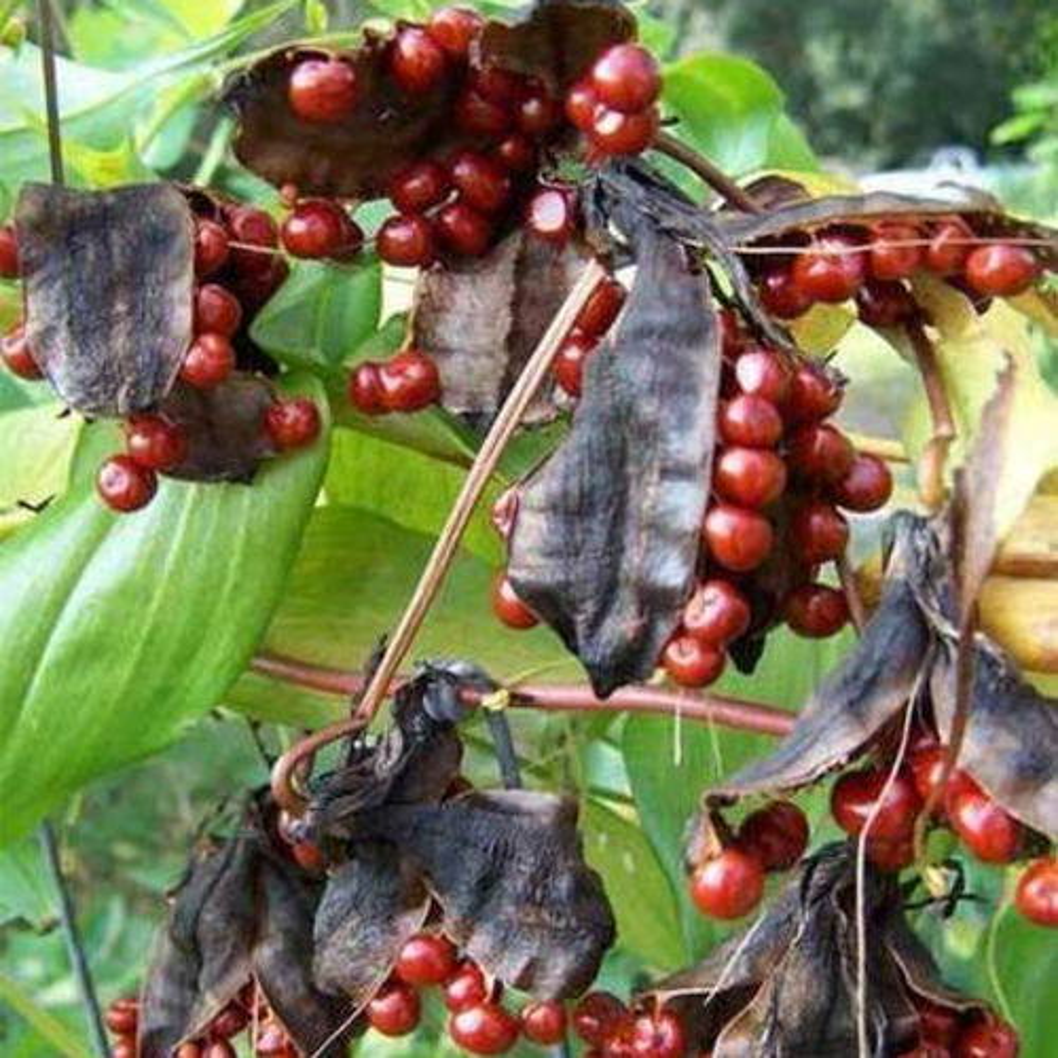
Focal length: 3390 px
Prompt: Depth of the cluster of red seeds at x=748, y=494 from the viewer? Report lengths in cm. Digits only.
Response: 33.9

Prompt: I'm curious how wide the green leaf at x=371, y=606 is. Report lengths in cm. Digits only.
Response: 2.5

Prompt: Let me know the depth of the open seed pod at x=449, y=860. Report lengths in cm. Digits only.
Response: 37.8

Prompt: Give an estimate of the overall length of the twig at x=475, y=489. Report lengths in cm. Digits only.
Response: 5.4

